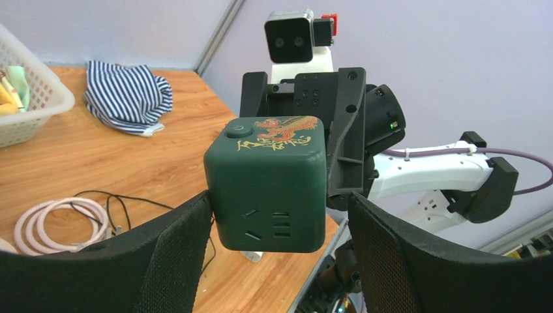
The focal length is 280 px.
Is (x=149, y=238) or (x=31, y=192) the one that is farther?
(x=31, y=192)

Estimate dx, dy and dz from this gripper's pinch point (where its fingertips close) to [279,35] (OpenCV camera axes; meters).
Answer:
(-0.001, -0.129, 0.102)

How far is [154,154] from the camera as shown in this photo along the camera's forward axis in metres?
0.606

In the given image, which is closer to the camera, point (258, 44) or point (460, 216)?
point (460, 216)

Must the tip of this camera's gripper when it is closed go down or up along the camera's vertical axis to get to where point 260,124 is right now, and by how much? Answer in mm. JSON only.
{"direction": "up", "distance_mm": 36}

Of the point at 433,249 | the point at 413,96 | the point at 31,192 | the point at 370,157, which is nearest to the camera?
the point at 433,249

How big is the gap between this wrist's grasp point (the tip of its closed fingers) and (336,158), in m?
0.056

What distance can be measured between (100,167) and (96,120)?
0.123 metres

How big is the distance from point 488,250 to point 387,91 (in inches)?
27.18

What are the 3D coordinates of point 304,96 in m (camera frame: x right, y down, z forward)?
(0.020, -0.055, 0.244)

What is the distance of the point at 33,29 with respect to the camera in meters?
0.546

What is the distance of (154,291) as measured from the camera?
3.18 inches

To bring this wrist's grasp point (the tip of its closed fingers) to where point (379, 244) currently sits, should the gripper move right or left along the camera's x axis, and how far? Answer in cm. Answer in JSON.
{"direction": "right", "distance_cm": 3.5}

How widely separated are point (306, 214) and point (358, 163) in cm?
10.6

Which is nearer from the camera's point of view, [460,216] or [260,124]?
[260,124]

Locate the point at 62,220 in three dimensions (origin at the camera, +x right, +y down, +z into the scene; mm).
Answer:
(-324, 90, 410)

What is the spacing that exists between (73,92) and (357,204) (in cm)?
67.3

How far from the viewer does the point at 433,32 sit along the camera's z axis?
2.248 feet

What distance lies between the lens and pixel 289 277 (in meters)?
0.604

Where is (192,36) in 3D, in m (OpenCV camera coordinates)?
(-0.280, -0.383, 0.875)

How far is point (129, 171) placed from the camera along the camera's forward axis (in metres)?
0.540

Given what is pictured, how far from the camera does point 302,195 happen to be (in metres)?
0.122

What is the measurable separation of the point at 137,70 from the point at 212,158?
59.4 centimetres

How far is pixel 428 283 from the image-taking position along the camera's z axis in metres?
0.066

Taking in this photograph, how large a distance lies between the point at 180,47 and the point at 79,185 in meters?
0.571

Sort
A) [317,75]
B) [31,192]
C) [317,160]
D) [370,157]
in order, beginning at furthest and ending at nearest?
[31,192]
[370,157]
[317,75]
[317,160]

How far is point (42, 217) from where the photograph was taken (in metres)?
0.386
